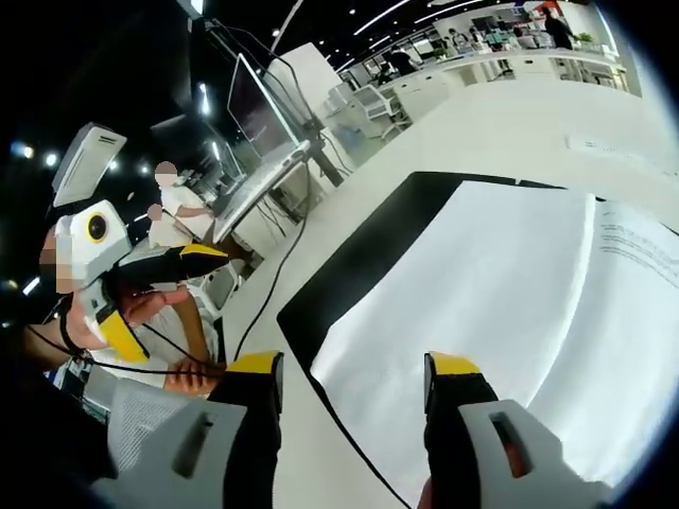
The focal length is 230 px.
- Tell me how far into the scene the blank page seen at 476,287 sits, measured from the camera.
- 159 mm.
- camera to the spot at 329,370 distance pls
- 188 mm.
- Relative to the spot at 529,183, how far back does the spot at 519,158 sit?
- 34 mm.
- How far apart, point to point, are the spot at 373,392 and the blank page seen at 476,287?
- 116 mm.
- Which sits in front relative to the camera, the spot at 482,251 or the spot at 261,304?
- The spot at 482,251.
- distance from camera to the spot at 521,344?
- 107 mm.
